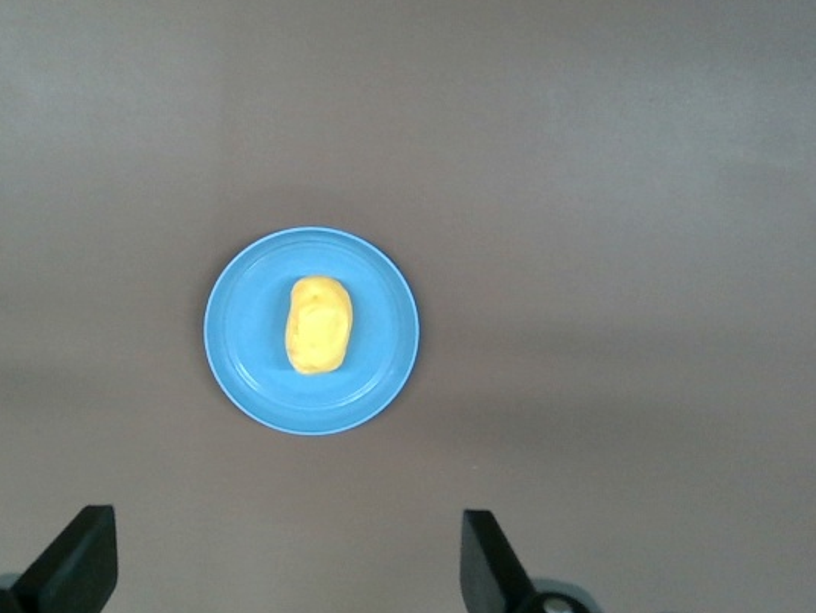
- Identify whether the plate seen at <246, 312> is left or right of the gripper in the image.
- Left!
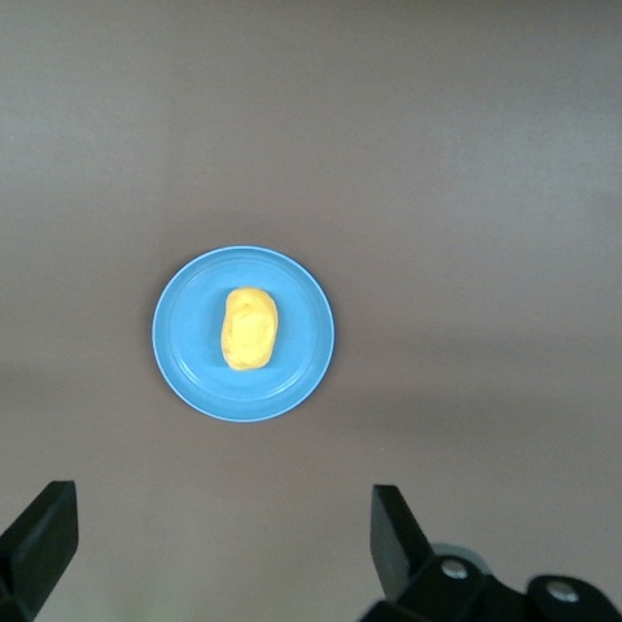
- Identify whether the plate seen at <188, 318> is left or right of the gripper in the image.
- Left!
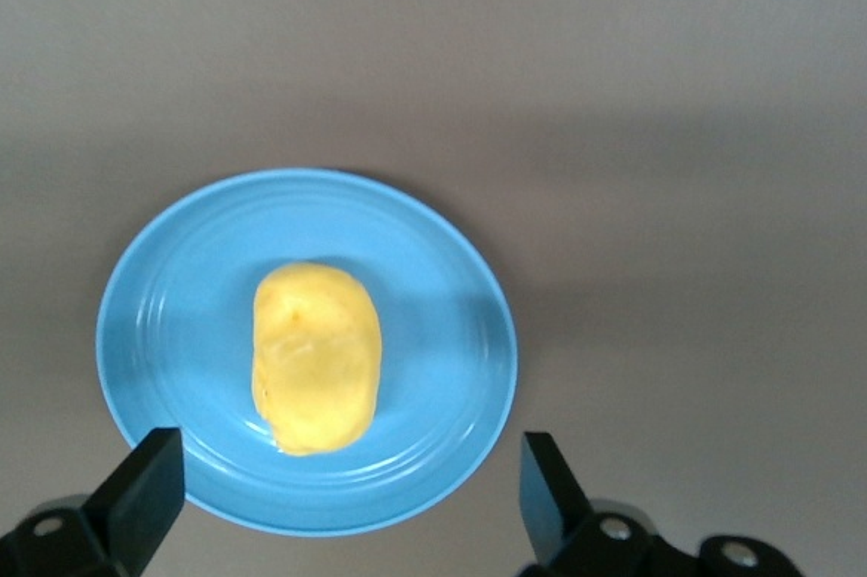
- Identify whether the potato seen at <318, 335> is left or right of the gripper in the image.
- Left!
